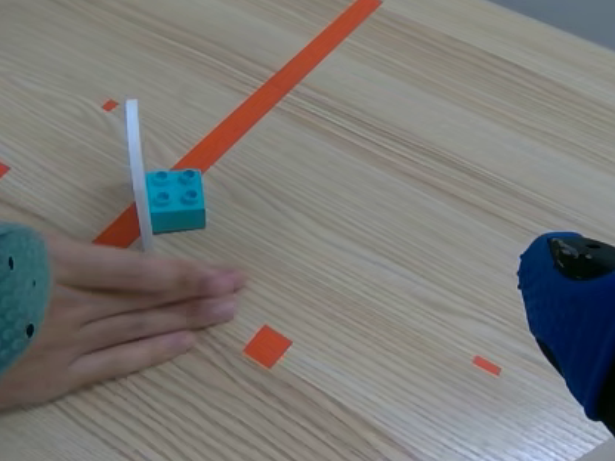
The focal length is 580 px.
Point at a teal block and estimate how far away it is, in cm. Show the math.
Location: (175, 191)
Opposite edges: (173, 169), (179, 231)
Size in the image = sqrt((179 - 173)^2 + (231 - 169)^2) = 62 px
Real size: about 3.9 cm
Depth = focal length * real size / size in the image = 580 * 3.9 / 62 = 36.5 cm
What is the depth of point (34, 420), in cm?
27.8
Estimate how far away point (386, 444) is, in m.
0.288
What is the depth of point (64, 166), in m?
0.369
